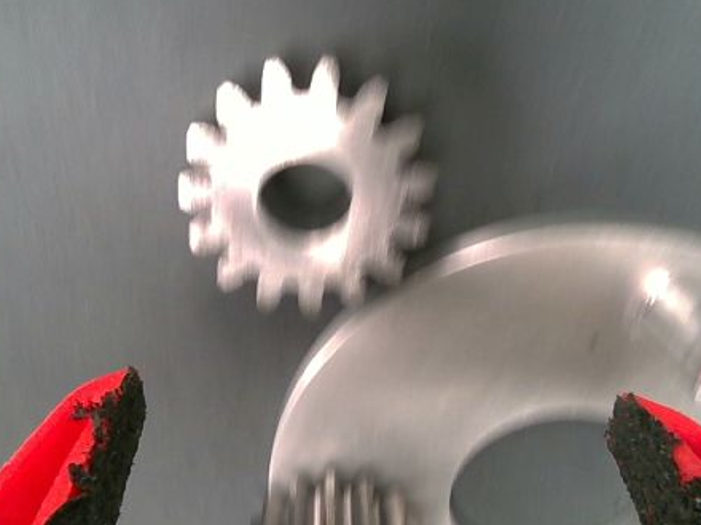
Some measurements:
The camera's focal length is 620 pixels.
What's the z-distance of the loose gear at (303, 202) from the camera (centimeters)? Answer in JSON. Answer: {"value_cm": 11}
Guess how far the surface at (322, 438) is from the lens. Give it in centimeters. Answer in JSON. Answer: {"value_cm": 14}
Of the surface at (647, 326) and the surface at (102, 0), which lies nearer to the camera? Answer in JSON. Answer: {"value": "surface at (102, 0)"}
